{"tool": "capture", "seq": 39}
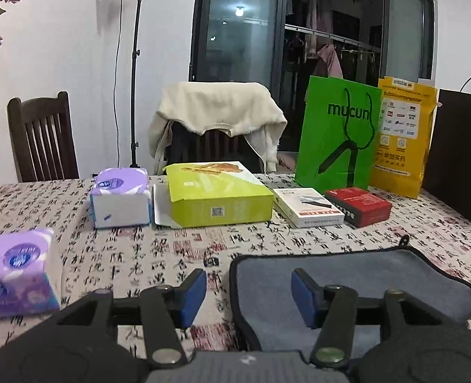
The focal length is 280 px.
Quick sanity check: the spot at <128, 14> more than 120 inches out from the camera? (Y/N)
N
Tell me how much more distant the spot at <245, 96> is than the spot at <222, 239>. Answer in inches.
approx. 37.3 inches
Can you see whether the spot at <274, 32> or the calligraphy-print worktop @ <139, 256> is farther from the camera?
the spot at <274, 32>
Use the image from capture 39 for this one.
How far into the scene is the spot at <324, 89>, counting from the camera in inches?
approx. 22.2 inches
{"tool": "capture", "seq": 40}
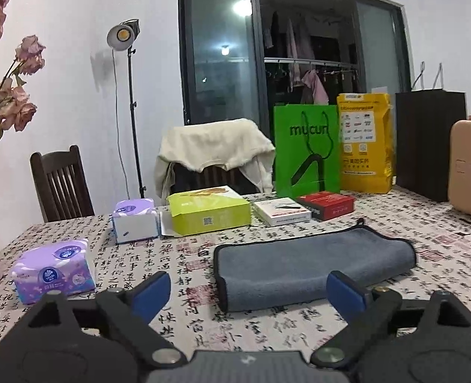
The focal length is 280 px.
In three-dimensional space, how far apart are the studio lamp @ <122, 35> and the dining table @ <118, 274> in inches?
approx. 65.2 inches
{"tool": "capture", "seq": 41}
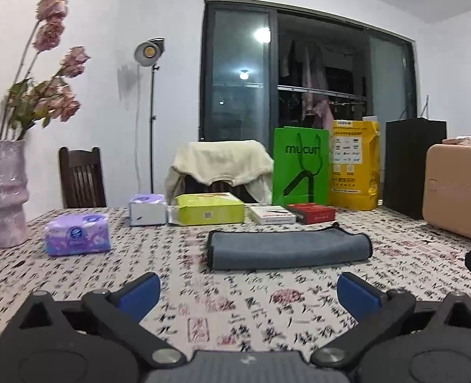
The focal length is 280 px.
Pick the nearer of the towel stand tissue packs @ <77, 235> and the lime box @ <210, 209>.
the towel stand tissue packs
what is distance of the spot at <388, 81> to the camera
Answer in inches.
approx. 100.3 inches
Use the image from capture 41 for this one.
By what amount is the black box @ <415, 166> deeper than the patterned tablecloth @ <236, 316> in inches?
approx. 18.1 inches
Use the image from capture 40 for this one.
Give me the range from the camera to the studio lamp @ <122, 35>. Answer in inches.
approx. 59.1 inches
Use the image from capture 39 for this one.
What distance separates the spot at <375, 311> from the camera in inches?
approx. 3.3 inches
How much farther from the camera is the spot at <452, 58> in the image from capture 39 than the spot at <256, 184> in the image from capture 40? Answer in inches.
17.0 inches
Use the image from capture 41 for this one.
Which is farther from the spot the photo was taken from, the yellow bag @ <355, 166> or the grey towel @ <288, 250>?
the yellow bag
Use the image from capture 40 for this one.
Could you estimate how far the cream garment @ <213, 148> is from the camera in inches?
approx. 61.1 inches
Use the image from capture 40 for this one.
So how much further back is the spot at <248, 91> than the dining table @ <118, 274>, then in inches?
approx. 71.3 inches
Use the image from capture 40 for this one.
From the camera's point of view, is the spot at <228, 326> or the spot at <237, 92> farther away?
the spot at <237, 92>
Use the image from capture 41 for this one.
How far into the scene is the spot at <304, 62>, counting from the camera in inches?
approx. 132.6 inches
